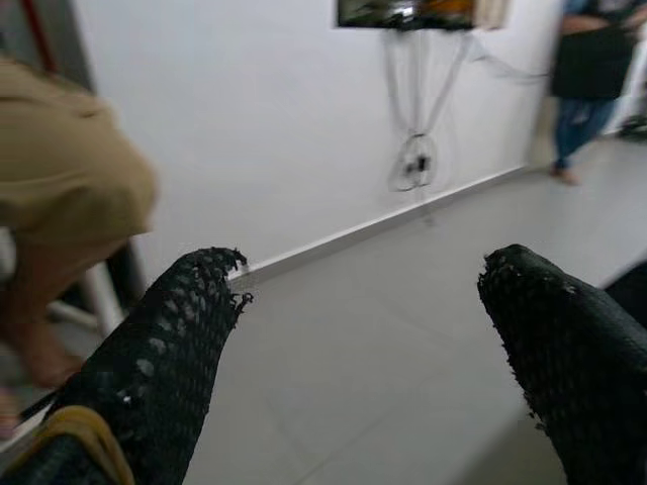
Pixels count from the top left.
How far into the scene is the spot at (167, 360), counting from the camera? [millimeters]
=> The spot at (167, 360) sits about 65 millimeters away.
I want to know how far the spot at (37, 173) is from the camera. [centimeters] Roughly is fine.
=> The spot at (37, 173) sits about 51 centimeters away.
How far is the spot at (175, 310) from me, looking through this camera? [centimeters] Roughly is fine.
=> It's roughly 7 centimeters from the lens.
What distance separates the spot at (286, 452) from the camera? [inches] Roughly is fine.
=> 37 inches or so.
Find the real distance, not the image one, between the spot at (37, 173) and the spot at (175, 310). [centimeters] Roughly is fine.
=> Approximately 54 centimeters.
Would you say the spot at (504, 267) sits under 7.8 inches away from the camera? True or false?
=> True.
